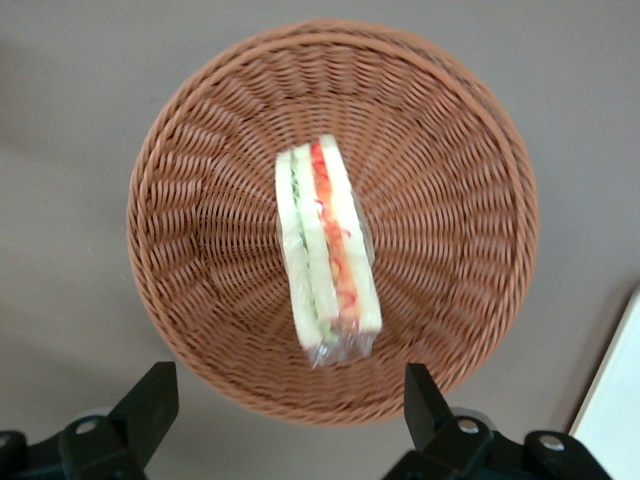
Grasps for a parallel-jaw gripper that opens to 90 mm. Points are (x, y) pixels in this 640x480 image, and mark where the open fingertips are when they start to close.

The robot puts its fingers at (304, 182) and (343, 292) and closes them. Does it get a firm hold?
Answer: No

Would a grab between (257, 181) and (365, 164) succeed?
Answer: No

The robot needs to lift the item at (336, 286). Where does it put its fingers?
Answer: [[267, 250], [382, 226]]

